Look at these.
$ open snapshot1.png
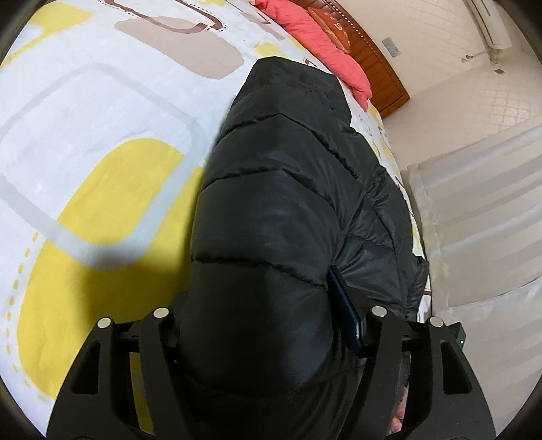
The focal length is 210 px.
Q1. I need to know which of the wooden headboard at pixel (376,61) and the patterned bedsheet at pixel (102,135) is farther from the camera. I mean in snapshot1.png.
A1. the wooden headboard

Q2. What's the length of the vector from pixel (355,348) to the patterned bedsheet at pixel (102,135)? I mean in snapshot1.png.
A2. 7.5 in

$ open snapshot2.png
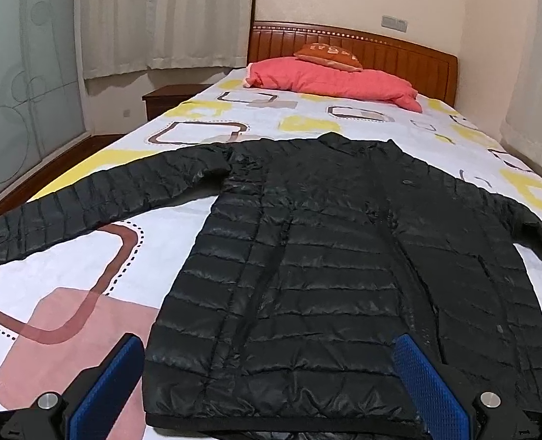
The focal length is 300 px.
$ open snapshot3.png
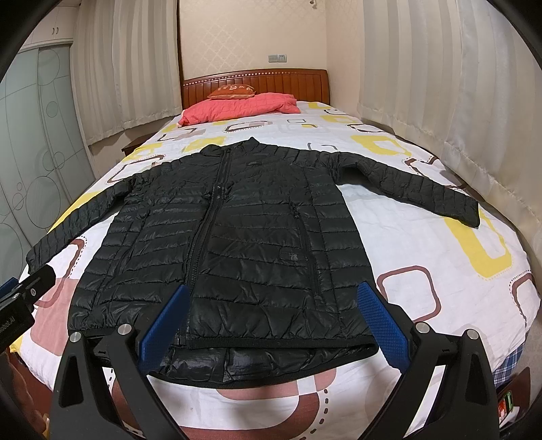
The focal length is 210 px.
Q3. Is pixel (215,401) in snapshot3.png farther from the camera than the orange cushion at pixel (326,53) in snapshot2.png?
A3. no

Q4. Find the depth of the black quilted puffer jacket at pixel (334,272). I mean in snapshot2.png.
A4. 13.0 in

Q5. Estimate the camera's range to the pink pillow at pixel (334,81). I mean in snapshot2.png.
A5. 54.3 in

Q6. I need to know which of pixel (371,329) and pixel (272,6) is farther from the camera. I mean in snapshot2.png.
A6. pixel (272,6)

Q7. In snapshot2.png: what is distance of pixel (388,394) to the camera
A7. 7.4 in

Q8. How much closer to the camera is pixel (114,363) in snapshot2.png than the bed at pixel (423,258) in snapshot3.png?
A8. 8.5 in

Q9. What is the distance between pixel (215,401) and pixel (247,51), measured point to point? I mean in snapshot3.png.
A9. 86.5 in

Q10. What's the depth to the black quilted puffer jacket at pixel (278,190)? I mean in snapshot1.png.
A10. 3.7 in

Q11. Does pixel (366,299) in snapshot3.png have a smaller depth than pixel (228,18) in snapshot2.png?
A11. yes

